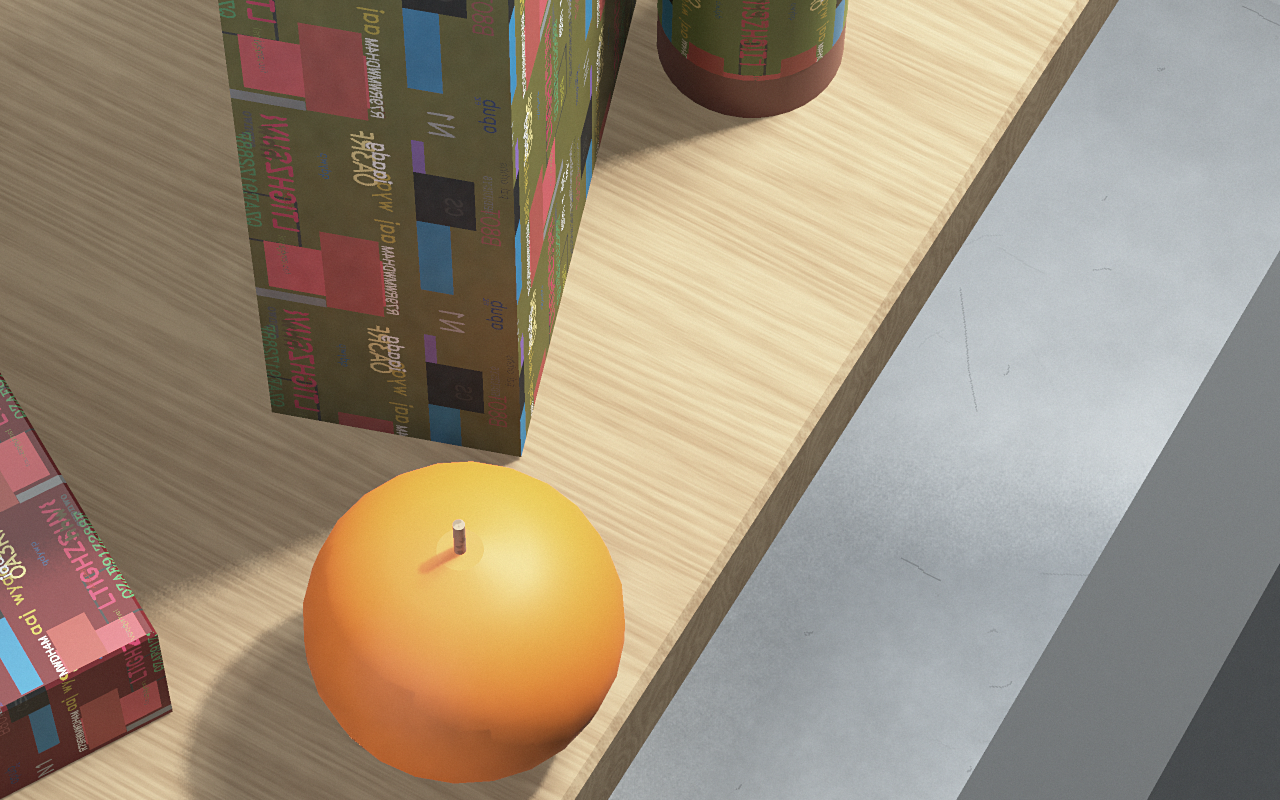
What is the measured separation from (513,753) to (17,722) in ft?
0.336

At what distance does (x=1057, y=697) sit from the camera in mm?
494

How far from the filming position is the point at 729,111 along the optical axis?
0.939 meters

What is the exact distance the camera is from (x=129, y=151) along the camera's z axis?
0.934m

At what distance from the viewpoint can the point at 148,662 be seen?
2.739ft

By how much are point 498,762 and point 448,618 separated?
0.115 ft

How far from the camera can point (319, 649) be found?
82.0 centimetres

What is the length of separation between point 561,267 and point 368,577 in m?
0.119

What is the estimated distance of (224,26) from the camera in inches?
30.45

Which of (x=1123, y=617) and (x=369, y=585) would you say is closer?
(x=1123, y=617)

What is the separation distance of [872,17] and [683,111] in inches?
2.08

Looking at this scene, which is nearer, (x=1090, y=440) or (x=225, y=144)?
(x=225, y=144)

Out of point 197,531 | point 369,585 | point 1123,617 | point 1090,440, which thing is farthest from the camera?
point 1090,440

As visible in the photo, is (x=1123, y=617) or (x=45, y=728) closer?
(x=1123, y=617)

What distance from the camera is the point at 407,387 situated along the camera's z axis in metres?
0.875

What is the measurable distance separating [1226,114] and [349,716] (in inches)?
36.78

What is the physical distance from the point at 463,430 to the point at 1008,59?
0.166 meters

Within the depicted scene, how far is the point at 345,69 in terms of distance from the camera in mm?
778

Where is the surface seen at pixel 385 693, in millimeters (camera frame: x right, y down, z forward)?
(-51, 59, 809)

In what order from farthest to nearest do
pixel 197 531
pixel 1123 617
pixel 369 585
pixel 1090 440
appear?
pixel 1090 440, pixel 197 531, pixel 369 585, pixel 1123 617

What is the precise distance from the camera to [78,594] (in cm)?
83.1

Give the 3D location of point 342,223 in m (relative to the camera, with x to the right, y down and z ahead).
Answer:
(-0.061, -0.036, 0.824)

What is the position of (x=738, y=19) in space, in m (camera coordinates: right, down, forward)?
(0.022, -0.086, 0.908)
